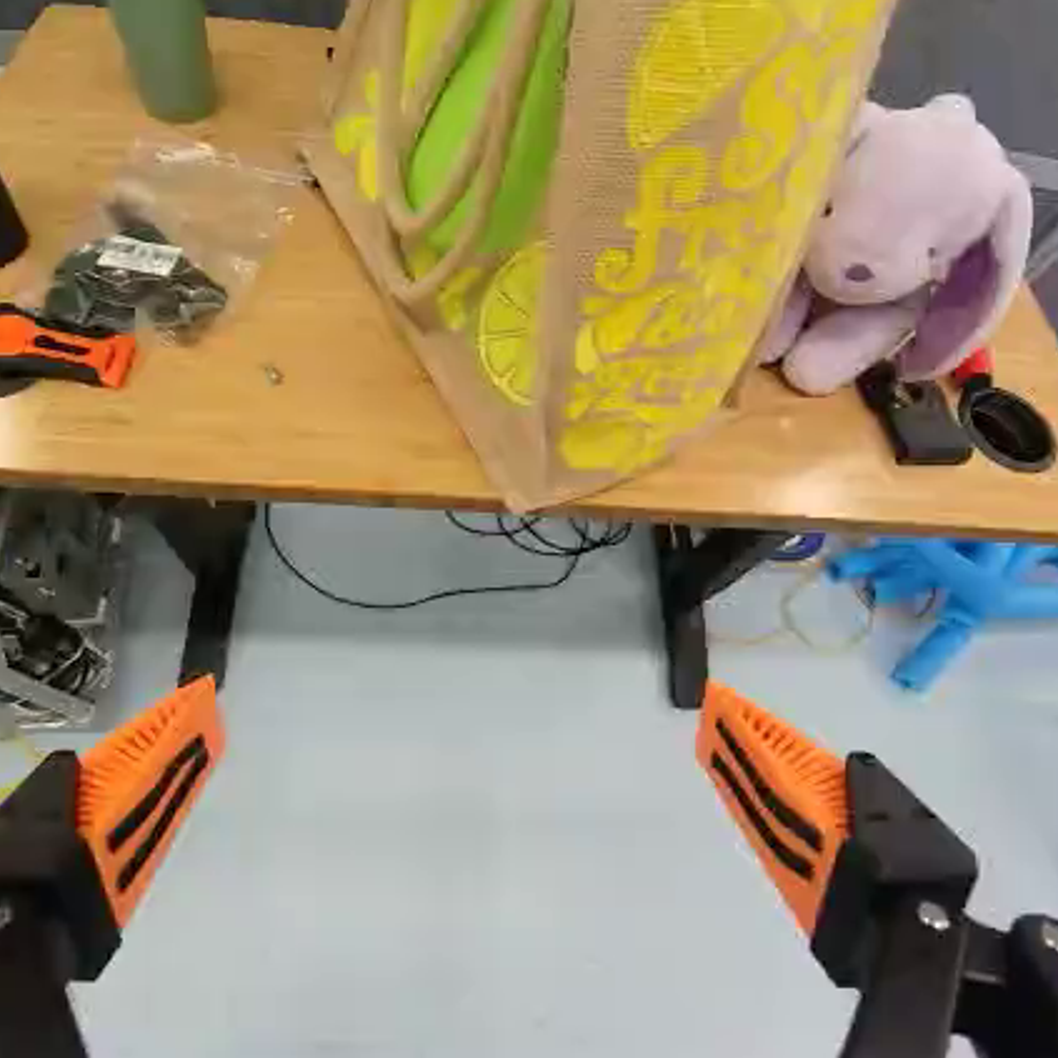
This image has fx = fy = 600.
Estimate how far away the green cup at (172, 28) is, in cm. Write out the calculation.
Actual size ≈ 7.0 cm
Endpoints: (121, 38), (202, 23)
Apparent size = √((202 − 121)² + (38 − 23)²) = 82 px
Distance from the camera = focal length × actual size ÷ apparent size = 600 × 7.0 ÷ 82 = 51.2 cm
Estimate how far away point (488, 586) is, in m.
1.17
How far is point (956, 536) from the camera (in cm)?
48.1
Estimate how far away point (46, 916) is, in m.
0.11
